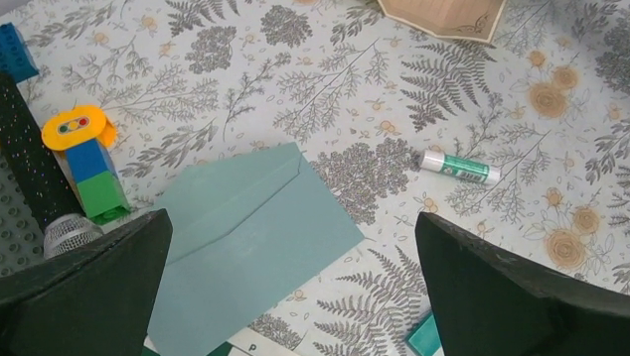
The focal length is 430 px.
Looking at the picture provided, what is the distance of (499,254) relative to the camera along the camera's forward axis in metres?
0.104

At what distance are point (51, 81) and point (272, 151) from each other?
0.860 feet

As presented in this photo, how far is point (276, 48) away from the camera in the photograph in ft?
1.617

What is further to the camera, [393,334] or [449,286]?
[393,334]

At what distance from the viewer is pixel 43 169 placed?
15.33 inches

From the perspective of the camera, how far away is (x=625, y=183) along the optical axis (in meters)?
0.478

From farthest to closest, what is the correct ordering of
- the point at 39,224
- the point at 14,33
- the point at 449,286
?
the point at 14,33
the point at 39,224
the point at 449,286

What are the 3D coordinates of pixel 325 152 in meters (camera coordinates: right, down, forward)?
(0.010, -0.028, 0.458)

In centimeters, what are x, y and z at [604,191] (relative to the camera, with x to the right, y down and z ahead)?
(31.2, 1.5, 47.2)

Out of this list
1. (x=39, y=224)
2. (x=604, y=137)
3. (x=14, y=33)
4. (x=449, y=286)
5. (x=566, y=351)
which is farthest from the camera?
(x=604, y=137)

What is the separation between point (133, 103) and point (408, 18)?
1.112 feet

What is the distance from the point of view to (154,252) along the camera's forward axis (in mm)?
132

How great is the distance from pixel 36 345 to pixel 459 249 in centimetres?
9.5

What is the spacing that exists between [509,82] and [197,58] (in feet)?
1.193

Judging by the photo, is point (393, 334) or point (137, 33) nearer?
point (393, 334)

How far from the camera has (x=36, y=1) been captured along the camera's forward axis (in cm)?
48.6

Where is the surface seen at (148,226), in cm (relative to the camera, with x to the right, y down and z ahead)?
(-5.0, 1.5, 12.7)

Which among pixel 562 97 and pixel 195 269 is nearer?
pixel 195 269

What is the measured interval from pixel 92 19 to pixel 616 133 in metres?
0.620

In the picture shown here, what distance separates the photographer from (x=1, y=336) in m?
0.064

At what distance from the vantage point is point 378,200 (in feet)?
1.466

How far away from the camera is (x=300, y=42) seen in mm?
498

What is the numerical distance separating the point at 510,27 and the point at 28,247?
0.589m
